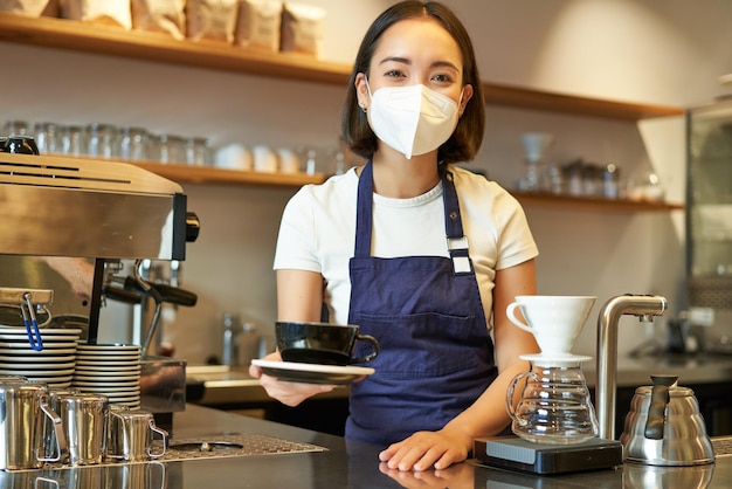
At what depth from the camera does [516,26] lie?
199 inches

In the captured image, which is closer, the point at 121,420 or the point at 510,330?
the point at 121,420

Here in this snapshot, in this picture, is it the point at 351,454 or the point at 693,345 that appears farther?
the point at 693,345

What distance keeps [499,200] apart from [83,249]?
848 millimetres

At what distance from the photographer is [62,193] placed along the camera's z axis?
77.9 inches

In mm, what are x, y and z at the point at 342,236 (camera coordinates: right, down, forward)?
(-49, -15, 2217)

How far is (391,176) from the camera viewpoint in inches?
88.9

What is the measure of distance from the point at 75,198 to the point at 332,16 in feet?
8.75

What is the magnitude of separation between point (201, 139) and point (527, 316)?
2529 mm

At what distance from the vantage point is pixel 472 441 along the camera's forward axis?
6.27 feet

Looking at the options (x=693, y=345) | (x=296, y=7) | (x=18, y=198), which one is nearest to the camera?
(x=18, y=198)

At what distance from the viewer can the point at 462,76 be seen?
86.7 inches

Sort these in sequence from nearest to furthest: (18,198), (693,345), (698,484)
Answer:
(698,484), (18,198), (693,345)

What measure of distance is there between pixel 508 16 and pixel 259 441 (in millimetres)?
3432

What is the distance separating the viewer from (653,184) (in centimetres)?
521

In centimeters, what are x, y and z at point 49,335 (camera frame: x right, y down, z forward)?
(-56, 16, 191)

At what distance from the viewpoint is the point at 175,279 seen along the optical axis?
12.5 feet

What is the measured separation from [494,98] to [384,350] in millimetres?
2789

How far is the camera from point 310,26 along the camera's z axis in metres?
4.14

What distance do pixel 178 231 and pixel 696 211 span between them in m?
4.00

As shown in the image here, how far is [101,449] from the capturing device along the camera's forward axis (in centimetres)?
175

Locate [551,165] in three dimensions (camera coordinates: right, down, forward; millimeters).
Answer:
(857, -365, 5039)
